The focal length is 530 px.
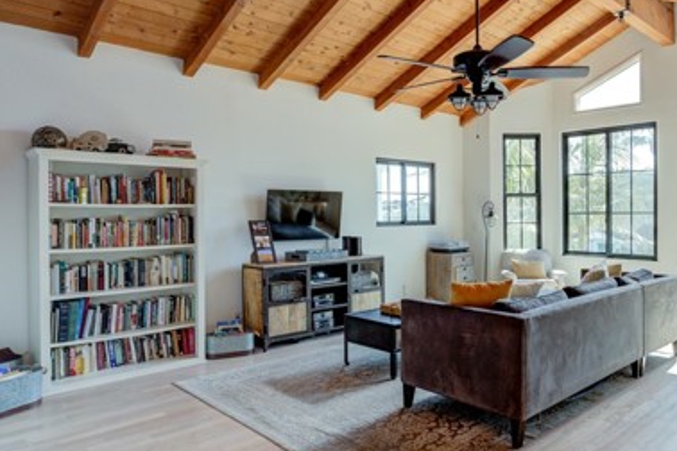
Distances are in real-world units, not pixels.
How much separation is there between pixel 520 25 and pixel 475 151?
7.13ft

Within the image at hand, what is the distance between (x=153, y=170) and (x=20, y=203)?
100 centimetres

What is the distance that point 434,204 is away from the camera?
7522 mm

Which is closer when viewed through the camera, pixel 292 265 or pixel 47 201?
pixel 47 201

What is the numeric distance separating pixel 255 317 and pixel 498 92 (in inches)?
132

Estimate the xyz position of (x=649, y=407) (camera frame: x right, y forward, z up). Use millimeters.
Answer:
(2150, 3356, -1263)

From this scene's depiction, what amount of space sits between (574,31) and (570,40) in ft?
0.47

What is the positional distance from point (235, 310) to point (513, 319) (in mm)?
3573

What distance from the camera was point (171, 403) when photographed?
13.5ft

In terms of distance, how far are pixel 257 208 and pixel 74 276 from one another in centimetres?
187

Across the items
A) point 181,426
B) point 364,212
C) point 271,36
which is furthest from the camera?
point 364,212

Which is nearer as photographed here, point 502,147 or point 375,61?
point 375,61

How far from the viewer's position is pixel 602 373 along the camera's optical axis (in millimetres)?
3490

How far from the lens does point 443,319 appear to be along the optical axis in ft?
10.9

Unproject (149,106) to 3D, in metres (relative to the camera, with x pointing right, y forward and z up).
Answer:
(-1.71, 5.27, 1.12)

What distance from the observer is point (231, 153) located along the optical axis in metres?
5.77

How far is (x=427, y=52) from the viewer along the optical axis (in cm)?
604

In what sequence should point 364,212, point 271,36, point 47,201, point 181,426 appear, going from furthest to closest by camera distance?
1. point 364,212
2. point 271,36
3. point 47,201
4. point 181,426

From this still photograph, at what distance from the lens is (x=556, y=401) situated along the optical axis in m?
3.11

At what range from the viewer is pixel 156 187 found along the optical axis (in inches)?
196

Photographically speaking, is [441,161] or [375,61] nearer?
[375,61]

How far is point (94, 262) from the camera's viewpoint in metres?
4.86

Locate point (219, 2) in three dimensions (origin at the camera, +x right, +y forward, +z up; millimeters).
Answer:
(-987, 4750, 1931)
